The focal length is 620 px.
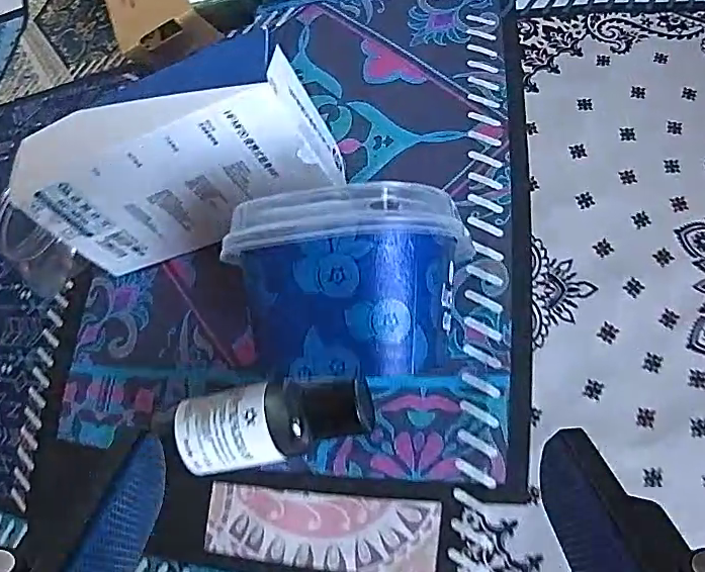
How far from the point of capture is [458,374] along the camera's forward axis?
207 mm

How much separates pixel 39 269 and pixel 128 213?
7.2 cm

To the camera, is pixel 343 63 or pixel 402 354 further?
pixel 343 63

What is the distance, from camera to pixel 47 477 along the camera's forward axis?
0.799 feet

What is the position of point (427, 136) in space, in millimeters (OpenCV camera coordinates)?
(31, -61, 249)

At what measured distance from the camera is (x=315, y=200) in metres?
0.167

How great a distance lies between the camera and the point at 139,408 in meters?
0.242

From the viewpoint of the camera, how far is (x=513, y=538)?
180 mm

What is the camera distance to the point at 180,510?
0.718ft

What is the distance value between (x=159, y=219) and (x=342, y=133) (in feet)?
0.284

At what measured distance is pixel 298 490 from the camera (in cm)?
20.8

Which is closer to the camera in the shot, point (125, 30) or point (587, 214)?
point (587, 214)

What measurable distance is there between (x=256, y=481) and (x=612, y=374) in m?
0.129

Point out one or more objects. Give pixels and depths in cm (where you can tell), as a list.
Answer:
- white carton (173, 176): 21.7 cm
- white label (254, 422): 19.4 cm
- brown cardboard box (154, 3): 26.0 cm
- blue lidded cup (351, 280): 16.4 cm
- empty clear jar (30, 242)

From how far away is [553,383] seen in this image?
195 millimetres

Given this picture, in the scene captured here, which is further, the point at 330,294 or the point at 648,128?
the point at 648,128

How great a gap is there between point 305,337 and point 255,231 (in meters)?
0.033

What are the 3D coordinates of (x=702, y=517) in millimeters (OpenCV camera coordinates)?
(109, 72, 162)
